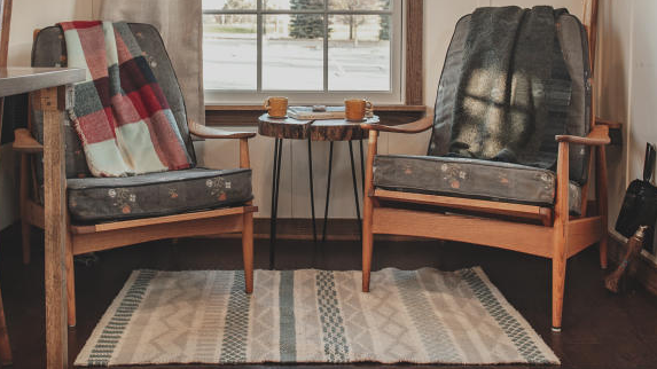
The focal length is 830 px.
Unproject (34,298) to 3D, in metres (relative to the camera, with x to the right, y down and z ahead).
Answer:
(-1.01, 0.39, 2.88)

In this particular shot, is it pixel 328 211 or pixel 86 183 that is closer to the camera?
pixel 86 183

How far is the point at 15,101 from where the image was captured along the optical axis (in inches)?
131

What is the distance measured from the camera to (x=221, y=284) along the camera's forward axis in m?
3.06

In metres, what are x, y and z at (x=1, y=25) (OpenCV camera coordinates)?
(-0.90, -0.44, 2.24)

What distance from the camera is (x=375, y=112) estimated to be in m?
3.69

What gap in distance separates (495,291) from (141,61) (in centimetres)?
161

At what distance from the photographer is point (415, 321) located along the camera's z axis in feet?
8.83

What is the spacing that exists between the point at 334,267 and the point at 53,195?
1.48 m

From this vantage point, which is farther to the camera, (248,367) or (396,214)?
(396,214)

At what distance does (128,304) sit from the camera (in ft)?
9.24

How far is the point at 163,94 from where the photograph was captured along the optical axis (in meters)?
3.30

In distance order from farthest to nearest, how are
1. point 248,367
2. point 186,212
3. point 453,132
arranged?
point 453,132
point 186,212
point 248,367

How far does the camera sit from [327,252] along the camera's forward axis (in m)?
3.58

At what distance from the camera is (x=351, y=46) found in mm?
3767

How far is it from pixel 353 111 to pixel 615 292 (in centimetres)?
115

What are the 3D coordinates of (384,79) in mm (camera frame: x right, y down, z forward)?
(255, -478, 3777)

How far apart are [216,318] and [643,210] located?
1.54 meters

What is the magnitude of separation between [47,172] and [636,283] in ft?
7.18

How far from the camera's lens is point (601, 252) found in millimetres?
3313

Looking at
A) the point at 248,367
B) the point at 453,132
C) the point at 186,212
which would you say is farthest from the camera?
the point at 453,132

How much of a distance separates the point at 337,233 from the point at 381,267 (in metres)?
0.49

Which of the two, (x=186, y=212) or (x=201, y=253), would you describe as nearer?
(x=186, y=212)
